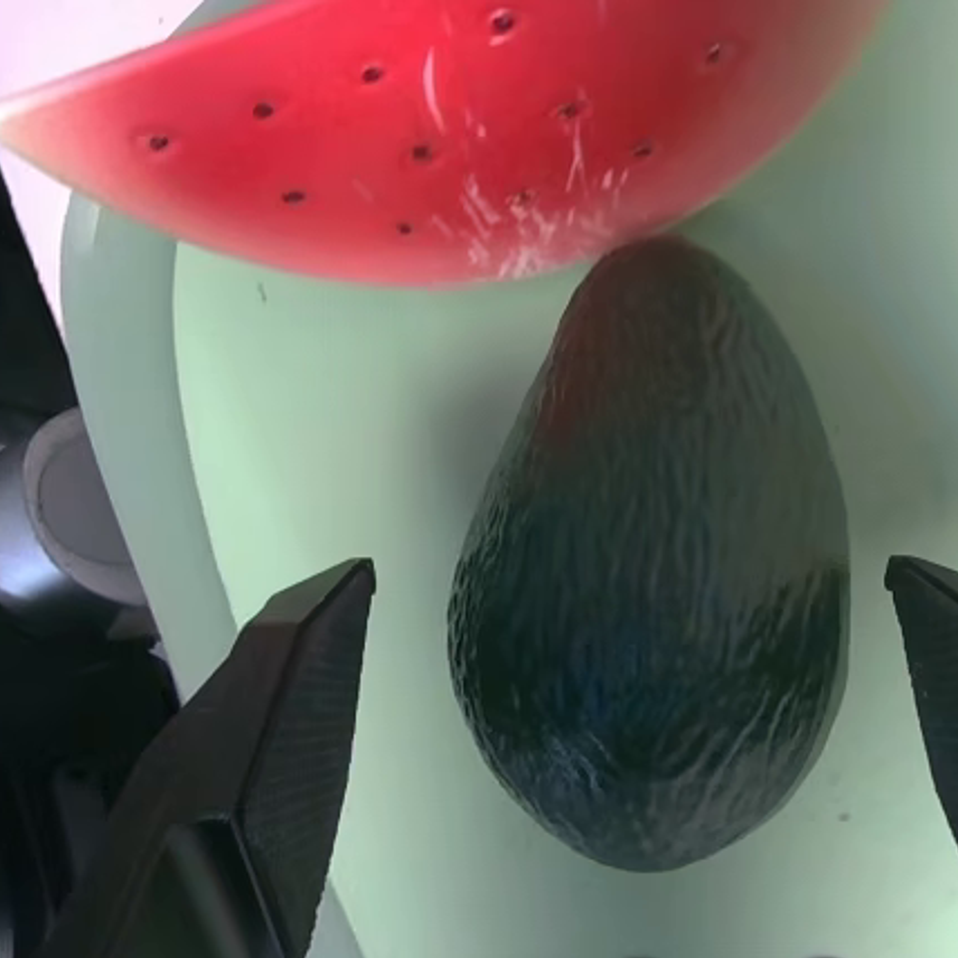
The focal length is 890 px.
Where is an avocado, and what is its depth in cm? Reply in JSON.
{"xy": [647, 616], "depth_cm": 10.1}
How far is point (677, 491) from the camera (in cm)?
10.1
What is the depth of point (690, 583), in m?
0.10
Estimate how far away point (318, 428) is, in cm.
18.3
